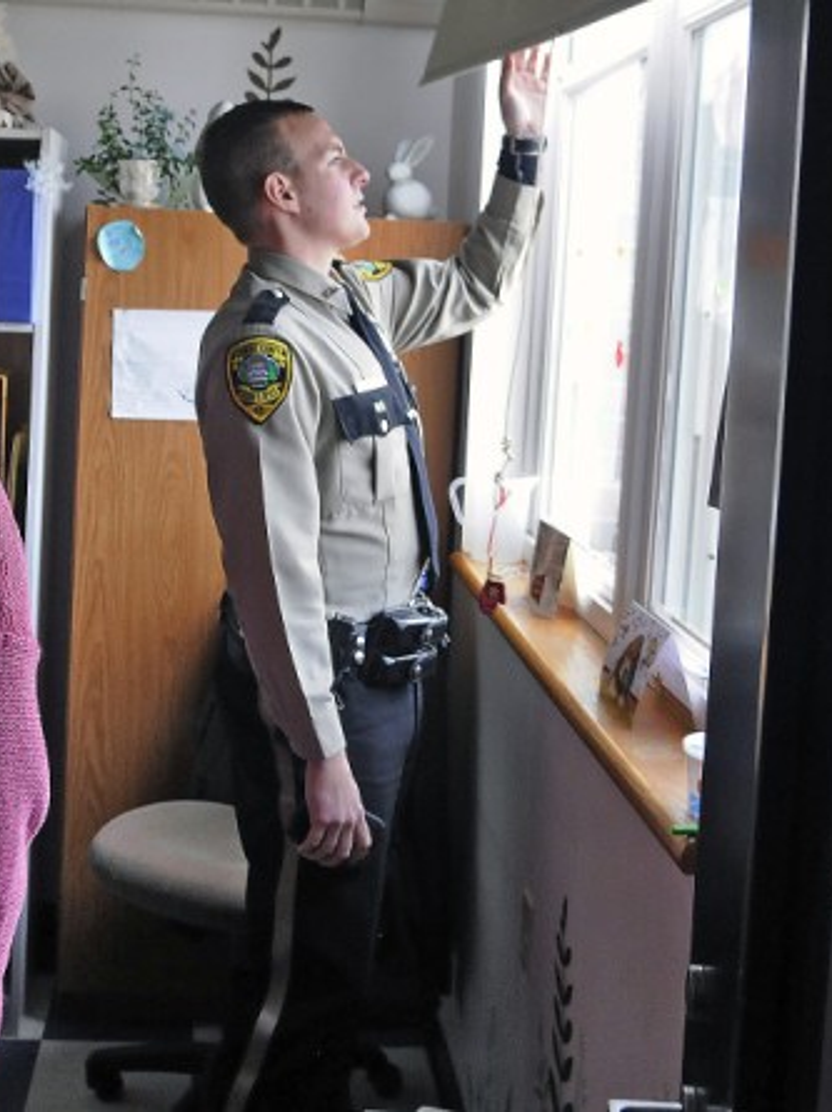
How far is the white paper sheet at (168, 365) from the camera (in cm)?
346.1
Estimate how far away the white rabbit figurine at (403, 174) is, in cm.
358.8
